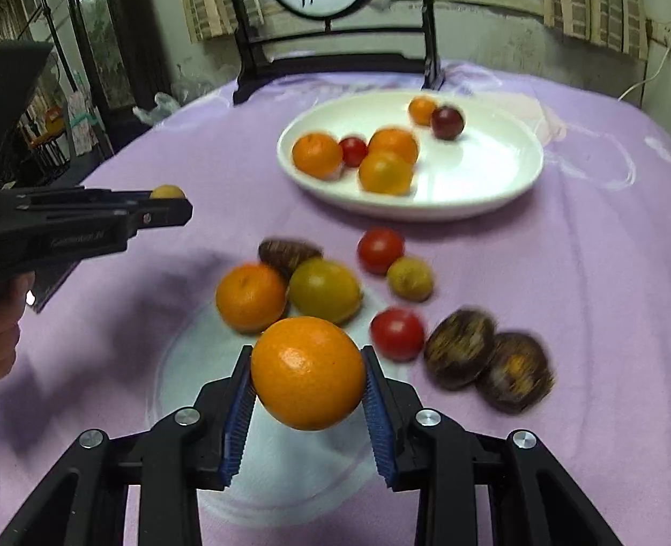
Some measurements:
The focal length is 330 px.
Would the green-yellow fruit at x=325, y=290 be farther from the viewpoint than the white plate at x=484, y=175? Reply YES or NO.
NO

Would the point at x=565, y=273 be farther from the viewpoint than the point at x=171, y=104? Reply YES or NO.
NO

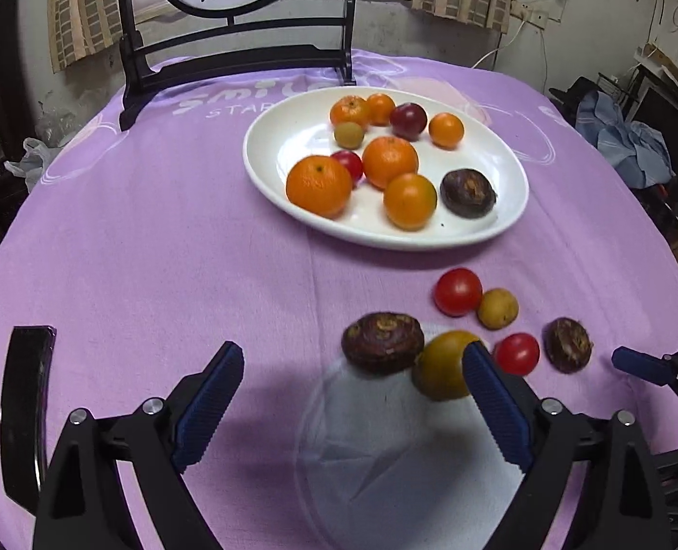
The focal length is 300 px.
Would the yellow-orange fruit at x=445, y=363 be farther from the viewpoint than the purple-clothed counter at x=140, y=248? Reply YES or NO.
NO

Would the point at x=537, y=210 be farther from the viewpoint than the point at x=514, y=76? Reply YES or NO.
NO

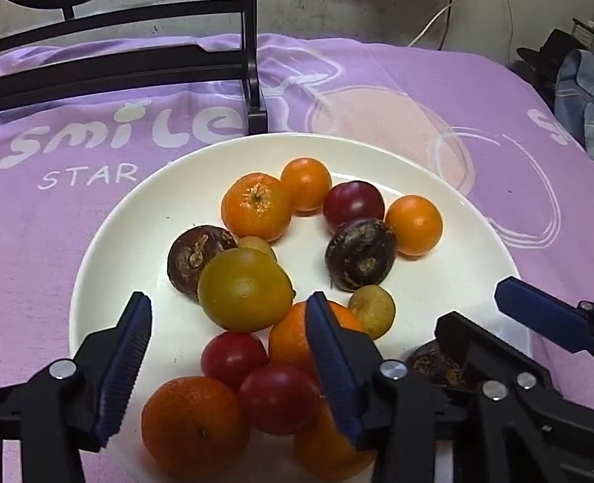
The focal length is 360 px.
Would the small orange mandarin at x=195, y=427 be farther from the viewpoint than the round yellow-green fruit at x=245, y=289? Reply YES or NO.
NO

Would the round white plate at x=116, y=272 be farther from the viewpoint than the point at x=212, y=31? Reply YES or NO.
NO

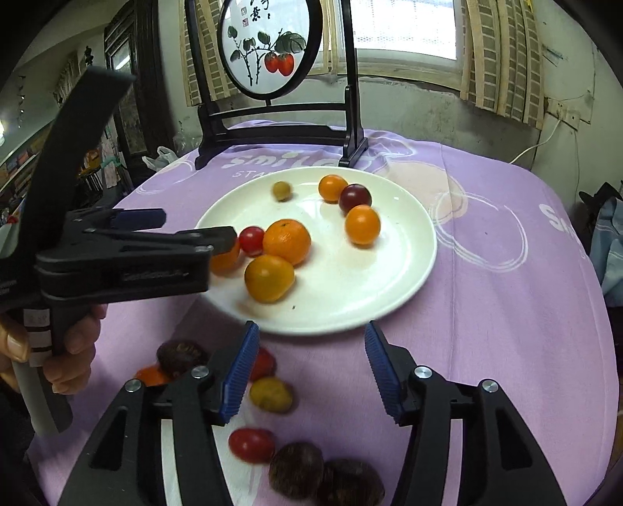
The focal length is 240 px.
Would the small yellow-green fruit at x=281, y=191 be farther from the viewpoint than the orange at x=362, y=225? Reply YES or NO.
YES

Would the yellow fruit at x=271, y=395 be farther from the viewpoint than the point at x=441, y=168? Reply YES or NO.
NO

